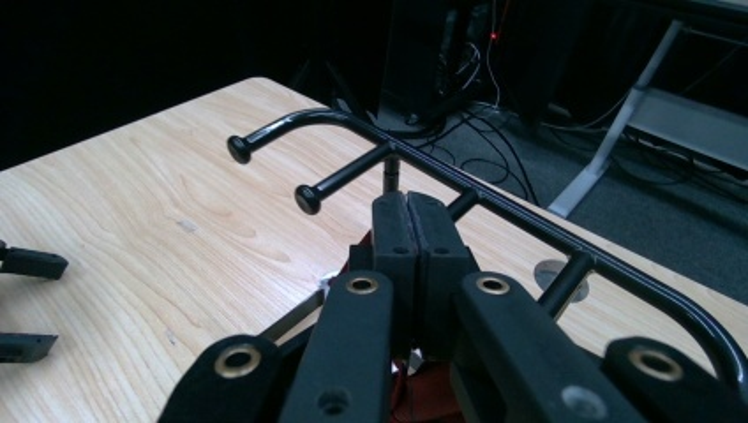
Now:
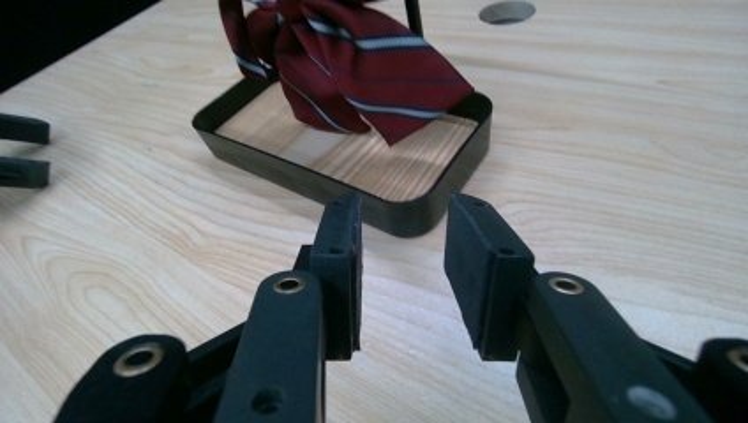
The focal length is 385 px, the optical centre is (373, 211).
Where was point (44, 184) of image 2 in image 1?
[43, 356]
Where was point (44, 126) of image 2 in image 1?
[62, 264]
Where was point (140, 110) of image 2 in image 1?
[169, 265]
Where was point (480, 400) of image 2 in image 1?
out of view
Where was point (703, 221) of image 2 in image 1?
out of view
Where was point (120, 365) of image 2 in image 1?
on the gripper
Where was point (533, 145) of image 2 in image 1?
out of view
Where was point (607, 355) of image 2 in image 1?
on the gripper
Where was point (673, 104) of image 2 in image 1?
out of view
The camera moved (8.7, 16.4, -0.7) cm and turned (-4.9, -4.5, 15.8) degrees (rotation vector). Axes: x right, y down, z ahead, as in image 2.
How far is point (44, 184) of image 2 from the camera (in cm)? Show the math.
Match in image 1: (43, 356)
Lens distortion: small
Without the rotation = (43, 356) rotated by (4.9, 4.5, -15.8) degrees = (144, 385)
Disparity in y = 385 - 184 = 201 px
Pixels from centre = 385 - 211 = 174 px
Depth = (focal length × move down - pixels from centre × move ahead) / disparity = (385 × 16.4 - 174 × (-0.7)) / 201 = (6314 - (-121.8)) / 201 = 6435.8 / 201 = 32.0 cm
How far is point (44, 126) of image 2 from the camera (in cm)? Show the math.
Match in image 1: (62, 264)
Lens distortion: small
Without the rotation = (62, 264) rotated by (4.9, 4.5, -15.8) degrees = (133, 302)
Disparity in y = 302 - 126 = 176 px
Pixels from centre = 302 - 211 = 91 px
Depth = (focal length × move down - pixels from centre × move ahead) / disparity = (385 × 16.4 - 91 × (-0.7)) / 176 = (6314 - (-63.7)) / 176 = 6377.7 / 176 = 36.2 cm
